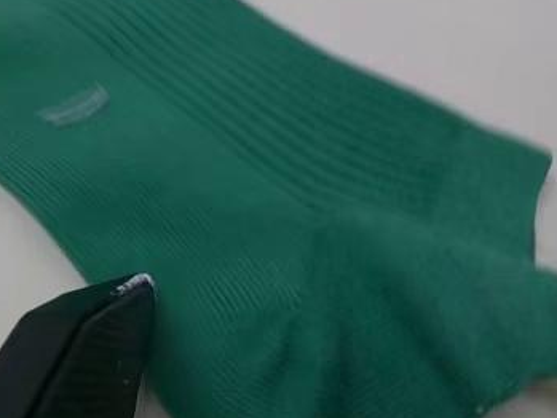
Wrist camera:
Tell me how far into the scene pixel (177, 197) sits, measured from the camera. About 11.5 cm.
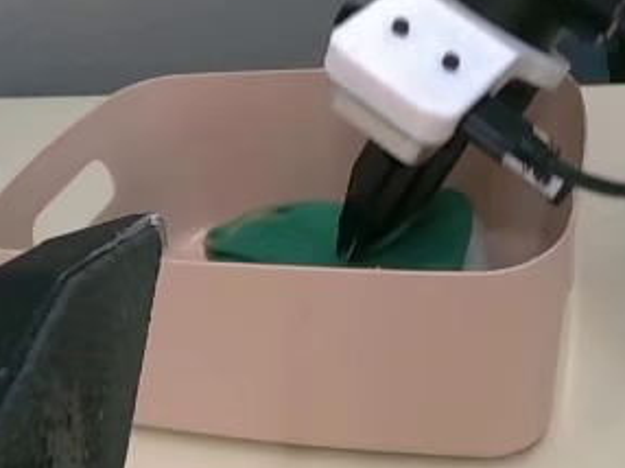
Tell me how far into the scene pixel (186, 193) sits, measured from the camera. About 47.6 cm.
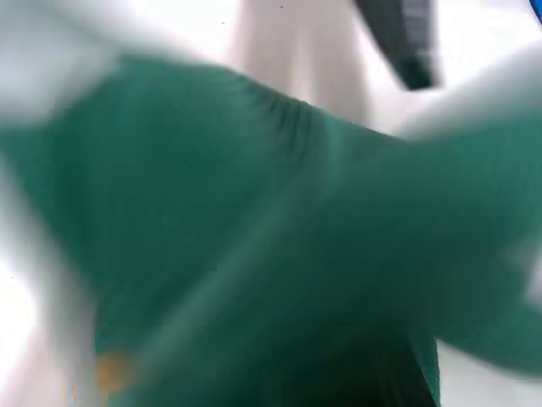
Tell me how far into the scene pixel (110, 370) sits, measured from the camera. About 7.9 cm.
